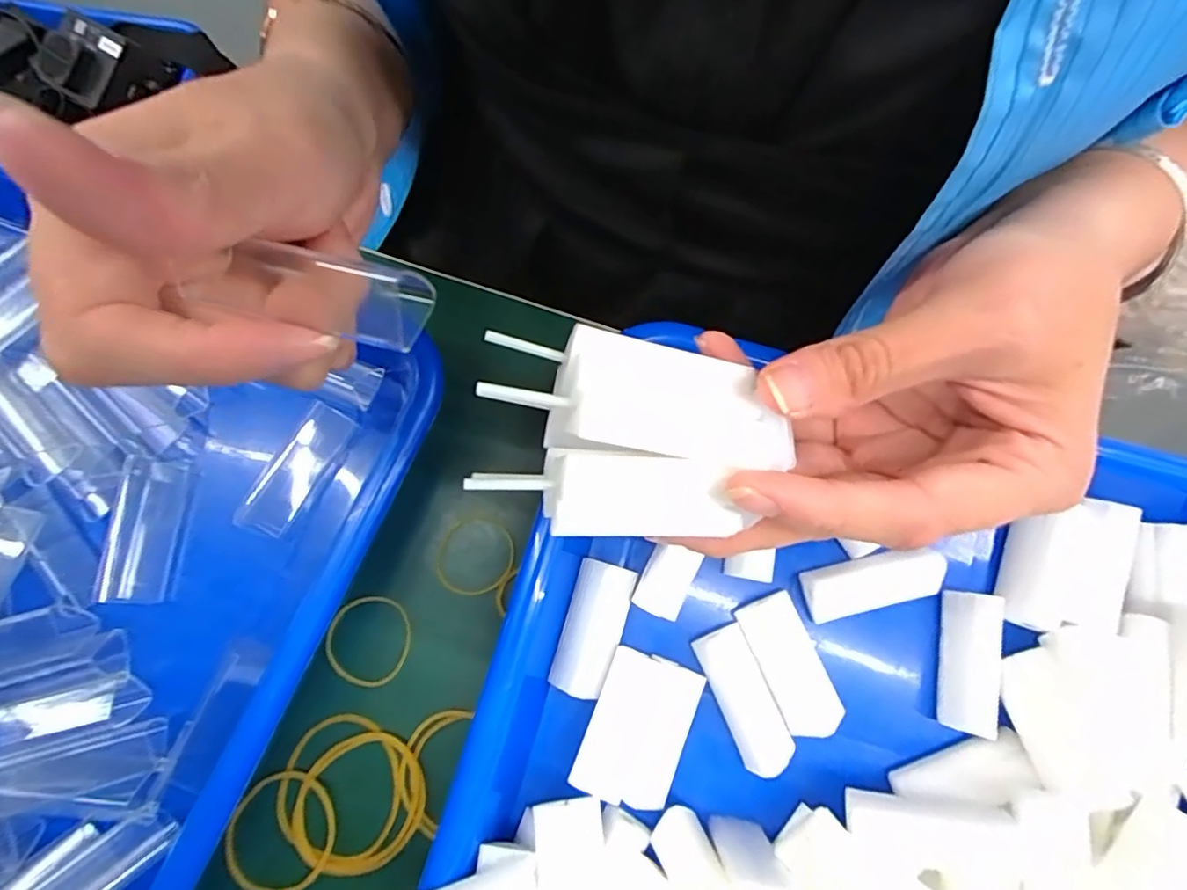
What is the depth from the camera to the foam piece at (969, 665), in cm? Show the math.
Edges: (974, 593), (967, 734)
True span across the line of sight ~ 4.7 cm
Apparent span = sqrt((974 - 967)**2 + (734 - 593)**2) = 141 px
Focal length ~ 580 px
Distance = focal length * true span / apparent span = 580 * 4.7 / 141 = 19.3 cm
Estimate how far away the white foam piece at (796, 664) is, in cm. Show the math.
Edges: (759, 598), (826, 738)
True span across the line of sight ~ 5.4 cm
Apparent span = sqrt((826 - 759)**2 + (738 - 598)**2) = 155 px
Distance = focal length * true span / apparent span = 580 * 5.4 / 155 = 20.2 cm
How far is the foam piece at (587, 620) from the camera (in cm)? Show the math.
Edges: (611, 564), (572, 697)
True span across the line of sight ~ 4.9 cm
Apparent span = sqrt((611 - 572)**2 + (697 - 564)**2) = 139 px
Distance = focal length * true span / apparent span = 580 * 4.9 / 139 = 20.4 cm
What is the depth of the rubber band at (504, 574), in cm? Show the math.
Edges: (474, 517), (474, 596)
True span across the line of sight ~ 3.1 cm
Apparent span = 596 - 517 = 79 px
Distance = focal length * true span / apparent span = 580 * 3.1 / 79 = 22.8 cm
